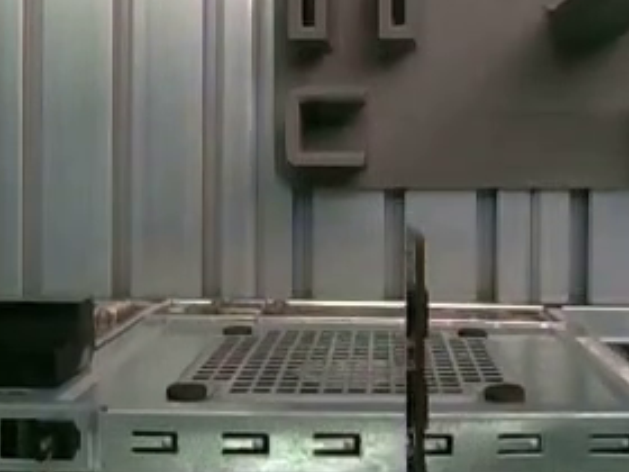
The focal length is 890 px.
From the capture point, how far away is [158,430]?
0.219m

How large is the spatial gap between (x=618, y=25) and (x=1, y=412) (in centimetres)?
24.9

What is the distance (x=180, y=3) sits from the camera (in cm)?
38.0

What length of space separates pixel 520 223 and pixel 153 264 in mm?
158

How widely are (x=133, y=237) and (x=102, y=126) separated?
49 mm

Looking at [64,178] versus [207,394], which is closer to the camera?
[207,394]

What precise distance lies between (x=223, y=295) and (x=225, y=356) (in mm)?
113

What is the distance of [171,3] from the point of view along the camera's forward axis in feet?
1.246

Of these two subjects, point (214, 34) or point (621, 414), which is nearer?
point (621, 414)

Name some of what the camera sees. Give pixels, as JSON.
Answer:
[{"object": "ram", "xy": [414, 345]}]

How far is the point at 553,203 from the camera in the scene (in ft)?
1.232

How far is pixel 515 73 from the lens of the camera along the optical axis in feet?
1.204

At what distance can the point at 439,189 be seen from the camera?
37.8 centimetres

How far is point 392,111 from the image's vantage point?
37.2 centimetres

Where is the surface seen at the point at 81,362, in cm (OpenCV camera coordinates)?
(-6.5, 3.5, 25.7)

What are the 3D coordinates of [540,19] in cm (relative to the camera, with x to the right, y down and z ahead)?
(9.4, -9.1, 36.4)

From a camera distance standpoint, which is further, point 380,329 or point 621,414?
point 380,329

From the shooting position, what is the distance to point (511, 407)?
0.218m
